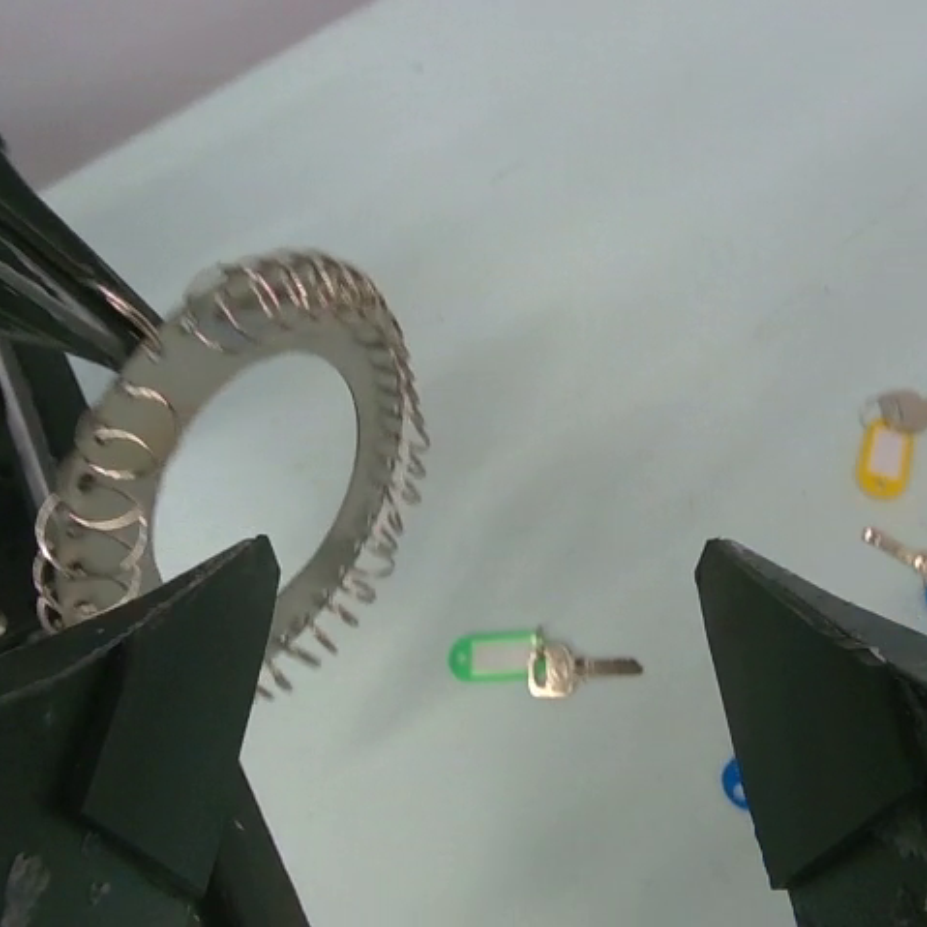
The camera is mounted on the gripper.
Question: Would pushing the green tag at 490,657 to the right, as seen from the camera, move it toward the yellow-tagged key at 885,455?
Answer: yes

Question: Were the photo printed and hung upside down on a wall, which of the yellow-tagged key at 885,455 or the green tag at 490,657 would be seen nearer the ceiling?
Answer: the green tag

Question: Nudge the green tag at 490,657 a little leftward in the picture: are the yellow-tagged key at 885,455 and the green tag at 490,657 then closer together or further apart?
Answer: further apart

